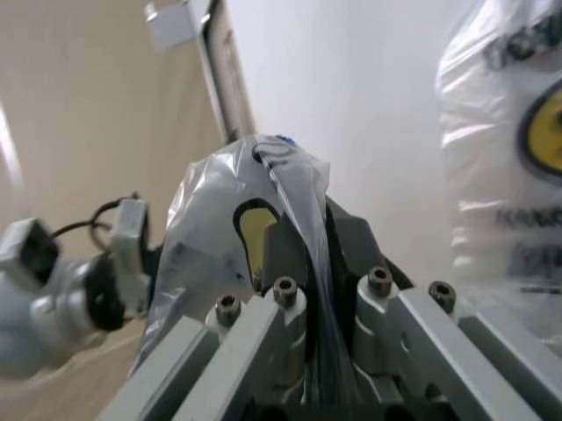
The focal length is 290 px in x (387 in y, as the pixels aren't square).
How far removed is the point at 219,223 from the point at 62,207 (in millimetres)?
1948

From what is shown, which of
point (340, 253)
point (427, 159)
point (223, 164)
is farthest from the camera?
point (427, 159)

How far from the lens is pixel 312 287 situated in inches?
3.99

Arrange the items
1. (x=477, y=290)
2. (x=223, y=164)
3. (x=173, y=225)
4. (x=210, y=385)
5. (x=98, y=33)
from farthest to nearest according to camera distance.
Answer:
(x=98, y=33) → (x=477, y=290) → (x=173, y=225) → (x=223, y=164) → (x=210, y=385)

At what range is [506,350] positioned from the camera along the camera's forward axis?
6.8 centimetres

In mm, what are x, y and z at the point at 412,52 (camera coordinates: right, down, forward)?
(206, -188, 438)

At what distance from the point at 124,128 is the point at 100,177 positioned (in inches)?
10.70

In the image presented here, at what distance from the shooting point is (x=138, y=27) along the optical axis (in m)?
1.803

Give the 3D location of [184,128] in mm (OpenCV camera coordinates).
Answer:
(-649, -440, 1953)

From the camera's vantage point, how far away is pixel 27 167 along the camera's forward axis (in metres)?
1.595

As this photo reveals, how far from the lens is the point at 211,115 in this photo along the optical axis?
2037mm

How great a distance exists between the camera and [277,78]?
76.8cm

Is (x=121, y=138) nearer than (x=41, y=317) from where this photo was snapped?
No

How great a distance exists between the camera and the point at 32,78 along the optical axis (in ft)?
5.203

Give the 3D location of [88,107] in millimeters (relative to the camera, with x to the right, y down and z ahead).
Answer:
(-1156, -483, 1704)

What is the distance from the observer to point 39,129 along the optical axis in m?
1.608

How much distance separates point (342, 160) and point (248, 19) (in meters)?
0.452

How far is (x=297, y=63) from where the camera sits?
2.244 feet

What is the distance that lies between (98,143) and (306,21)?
161.9 cm

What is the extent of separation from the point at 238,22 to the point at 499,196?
791 millimetres

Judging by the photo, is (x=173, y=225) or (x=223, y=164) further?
(x=173, y=225)

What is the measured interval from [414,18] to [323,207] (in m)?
0.413

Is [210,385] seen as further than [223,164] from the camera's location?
No
